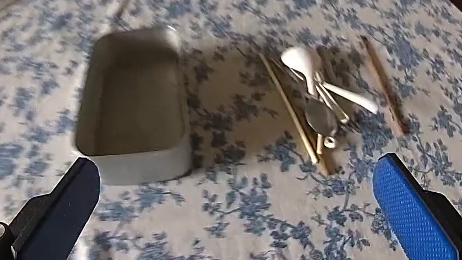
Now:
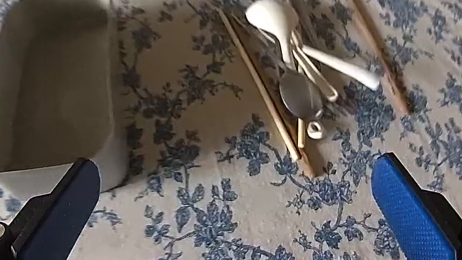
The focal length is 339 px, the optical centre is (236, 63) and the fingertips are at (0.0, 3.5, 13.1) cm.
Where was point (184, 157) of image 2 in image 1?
[233, 158]
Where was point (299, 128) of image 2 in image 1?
[318, 140]
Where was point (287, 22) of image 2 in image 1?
[313, 64]
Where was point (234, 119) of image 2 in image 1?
[271, 133]
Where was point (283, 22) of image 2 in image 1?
[310, 65]
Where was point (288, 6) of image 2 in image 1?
[314, 53]
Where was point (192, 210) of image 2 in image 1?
[238, 193]
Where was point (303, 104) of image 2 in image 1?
[322, 124]
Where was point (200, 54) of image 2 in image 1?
[246, 86]
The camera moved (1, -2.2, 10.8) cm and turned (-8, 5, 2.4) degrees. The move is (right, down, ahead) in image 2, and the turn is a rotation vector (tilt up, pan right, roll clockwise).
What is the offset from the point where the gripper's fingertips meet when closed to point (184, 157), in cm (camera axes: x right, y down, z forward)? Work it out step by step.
Match in image 1: (233, 158)
Lens distortion: small
Corrected for the turn = (233, 158) rotated by (8, -5, -2.4) degrees = (207, 109)
Parallax in y = 109 − 157 = -48 px
Pixels from centre = 109 − 63 = 46 px
Depth = (focal length × move down − pixels from centre × move ahead) / parallax = (339 × (-2.2) − 46 × 10.8) / (-48) = (-745.8 − 496.8) / (-48) = -1242.6 / (-48) = 25.9 cm
Right of the camera ≈ -4.1 cm
Down from the camera ≈ 7.4 cm
From the fingertips = (right, down, depth) − fingertips = (-4.1, 7.4, 25.9) − (0.0, 3.5, 13.1) = (-4.1, 3.9, 12.8) cm
Between the fingers? no
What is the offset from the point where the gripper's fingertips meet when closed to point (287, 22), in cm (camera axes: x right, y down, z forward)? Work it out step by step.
Match in image 1: (313, 64)
Lens distortion: small
Corrected for the turn = (313, 64) rotated by (8, -5, -2.4) degrees = (282, 14)
Parallax in y = 14 − 22 = -8 px, too small to triangulate
Depth ≈ 33.0 cm
Right of the camera ≈ 5.1 cm
Down from the camera ≈ -4.1 cm
From the fingertips = (right, down, depth) − fingertips = (5.1, -4.1, 33.0) − (0.0, 3.5, 13.1) = (5.1, -7.6, 19.9) cm
Between the fingers? no
